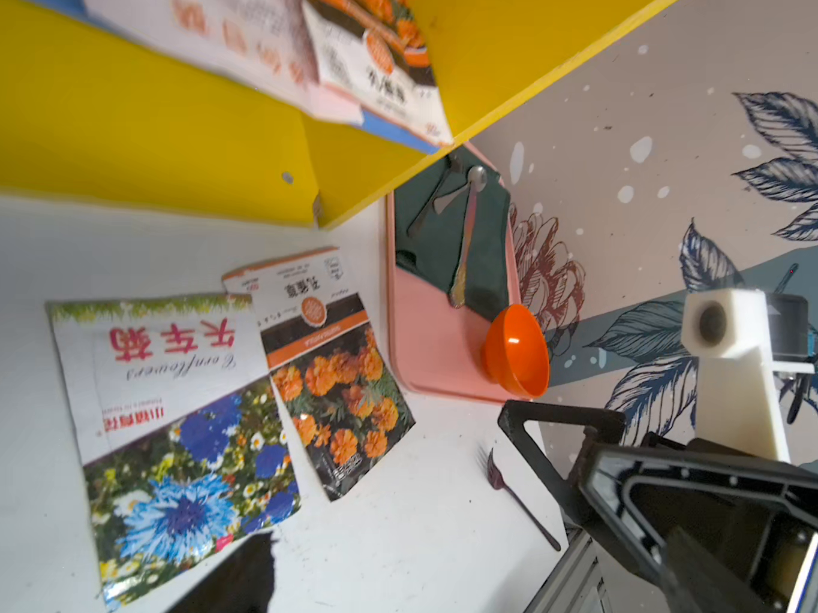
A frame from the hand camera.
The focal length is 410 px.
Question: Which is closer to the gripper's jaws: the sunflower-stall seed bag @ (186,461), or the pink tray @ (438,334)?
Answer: The sunflower-stall seed bag

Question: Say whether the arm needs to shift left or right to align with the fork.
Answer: Right

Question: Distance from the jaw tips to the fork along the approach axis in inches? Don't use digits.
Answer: Eleven inches

